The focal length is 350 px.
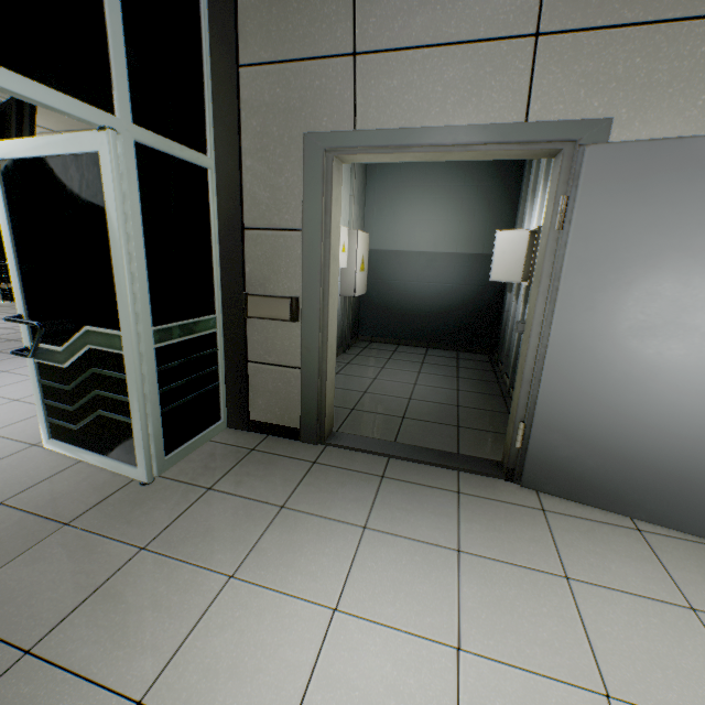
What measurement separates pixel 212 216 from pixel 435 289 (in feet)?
13.5

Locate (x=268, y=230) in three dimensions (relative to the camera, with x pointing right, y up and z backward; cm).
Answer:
(-60, 87, -251)

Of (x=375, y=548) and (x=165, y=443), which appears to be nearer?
(x=375, y=548)

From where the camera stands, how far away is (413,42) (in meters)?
2.00

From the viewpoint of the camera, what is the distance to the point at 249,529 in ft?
6.22

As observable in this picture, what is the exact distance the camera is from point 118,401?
7.09 ft

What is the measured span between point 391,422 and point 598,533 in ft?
5.45

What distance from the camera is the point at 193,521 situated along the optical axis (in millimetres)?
1929

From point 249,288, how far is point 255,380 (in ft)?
2.41

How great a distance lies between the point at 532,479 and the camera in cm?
228

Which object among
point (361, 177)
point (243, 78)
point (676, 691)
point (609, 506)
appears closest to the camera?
point (676, 691)

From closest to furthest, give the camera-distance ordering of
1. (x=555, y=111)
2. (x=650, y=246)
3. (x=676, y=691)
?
1. (x=676, y=691)
2. (x=650, y=246)
3. (x=555, y=111)

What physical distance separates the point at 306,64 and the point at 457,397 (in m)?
3.22

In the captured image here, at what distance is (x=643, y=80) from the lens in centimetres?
177

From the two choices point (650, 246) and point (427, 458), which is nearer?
point (650, 246)

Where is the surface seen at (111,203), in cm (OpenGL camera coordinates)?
(-123, 76, -180)

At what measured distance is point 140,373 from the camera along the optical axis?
2.04 metres

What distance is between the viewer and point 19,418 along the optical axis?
298 cm

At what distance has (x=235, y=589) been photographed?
61.0 inches

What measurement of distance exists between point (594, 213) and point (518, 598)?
193cm

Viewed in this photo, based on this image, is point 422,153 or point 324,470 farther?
point 324,470

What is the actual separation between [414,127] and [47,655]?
2.96m

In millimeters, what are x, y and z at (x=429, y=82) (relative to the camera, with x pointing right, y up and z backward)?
(440, 1555, -2027)
